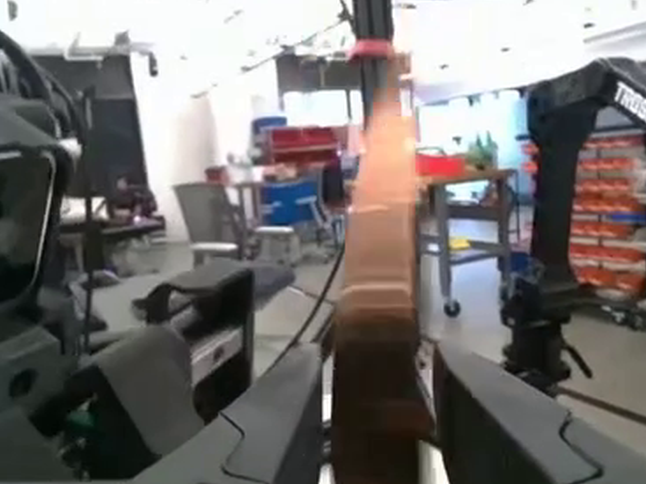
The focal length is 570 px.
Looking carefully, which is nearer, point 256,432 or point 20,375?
point 256,432

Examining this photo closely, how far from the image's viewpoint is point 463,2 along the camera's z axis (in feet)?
15.461

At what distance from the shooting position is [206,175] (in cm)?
493.9

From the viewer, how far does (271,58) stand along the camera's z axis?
4951mm

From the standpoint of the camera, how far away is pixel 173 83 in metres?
4.901

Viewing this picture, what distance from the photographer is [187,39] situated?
487.2 centimetres

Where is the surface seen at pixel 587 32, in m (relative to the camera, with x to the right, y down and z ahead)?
(2.218, -1.755, 4.794)

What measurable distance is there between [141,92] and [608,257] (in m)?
3.807

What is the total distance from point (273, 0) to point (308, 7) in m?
0.294

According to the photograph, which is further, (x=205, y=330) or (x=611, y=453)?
(x=205, y=330)

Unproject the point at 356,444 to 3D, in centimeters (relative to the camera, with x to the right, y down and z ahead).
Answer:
(0.6, 3.6, 9.9)

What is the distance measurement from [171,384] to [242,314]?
5.8 centimetres

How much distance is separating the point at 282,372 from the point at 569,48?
17.794ft

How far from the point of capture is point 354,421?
0.098 meters

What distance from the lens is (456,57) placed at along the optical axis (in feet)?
15.609

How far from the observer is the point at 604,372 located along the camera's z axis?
7.824ft

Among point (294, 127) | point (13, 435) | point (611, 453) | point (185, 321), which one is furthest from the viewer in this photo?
point (294, 127)

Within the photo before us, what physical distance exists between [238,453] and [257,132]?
16.253ft

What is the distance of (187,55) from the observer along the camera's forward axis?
16.026 feet

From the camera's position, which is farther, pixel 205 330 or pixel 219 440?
pixel 205 330

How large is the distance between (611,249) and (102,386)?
3223mm

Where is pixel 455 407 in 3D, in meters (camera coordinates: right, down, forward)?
(0.022, 0.027, 0.093)

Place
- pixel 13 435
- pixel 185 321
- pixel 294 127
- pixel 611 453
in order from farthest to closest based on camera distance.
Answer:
pixel 294 127, pixel 185 321, pixel 13 435, pixel 611 453
